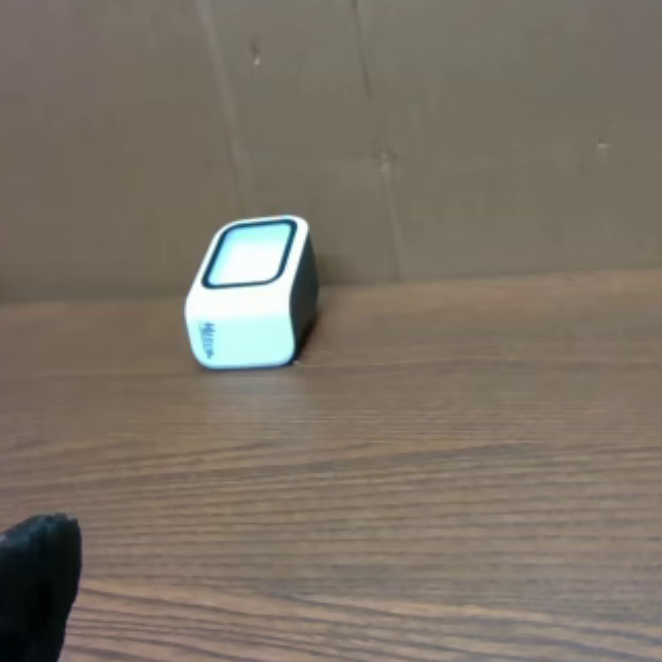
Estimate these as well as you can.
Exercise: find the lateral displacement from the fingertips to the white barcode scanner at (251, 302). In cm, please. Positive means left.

11.6

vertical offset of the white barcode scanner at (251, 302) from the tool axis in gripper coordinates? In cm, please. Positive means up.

-13.8

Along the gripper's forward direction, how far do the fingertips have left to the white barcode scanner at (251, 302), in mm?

398

